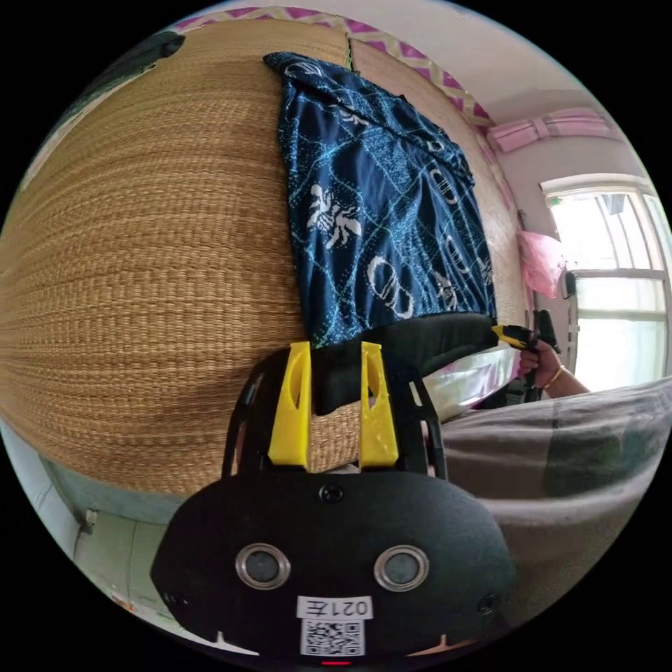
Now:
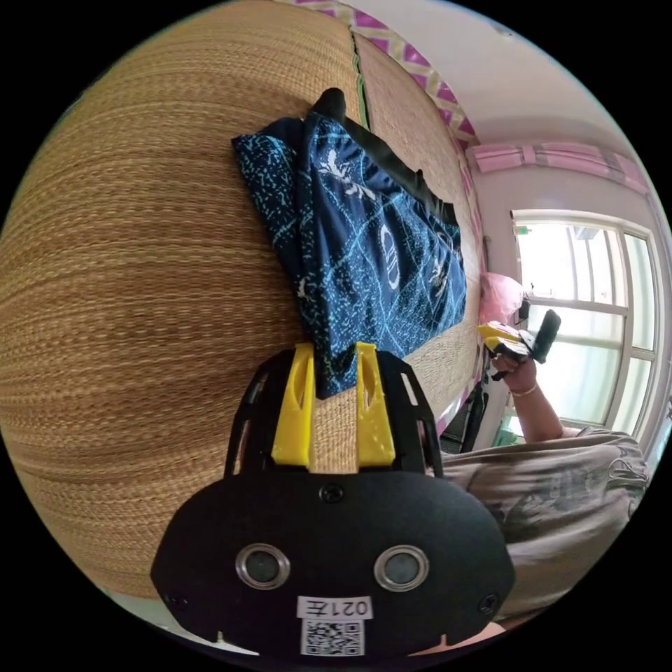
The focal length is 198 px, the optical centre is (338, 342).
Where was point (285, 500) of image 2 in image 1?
on the gripper
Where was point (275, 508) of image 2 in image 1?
on the gripper
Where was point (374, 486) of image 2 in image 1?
on the gripper
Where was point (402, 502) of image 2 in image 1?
on the gripper
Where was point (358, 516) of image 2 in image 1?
on the gripper
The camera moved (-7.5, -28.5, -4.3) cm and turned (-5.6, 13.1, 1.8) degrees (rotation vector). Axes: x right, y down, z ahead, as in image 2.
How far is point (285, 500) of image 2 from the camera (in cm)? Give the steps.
Match in image 1: it moves with the camera, so can't triangulate
Depth by eye ≈ 4.4 cm
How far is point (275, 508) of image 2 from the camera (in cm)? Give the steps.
Match in image 1: it moves with the camera, so can't triangulate
Depth by eye ≈ 4.2 cm
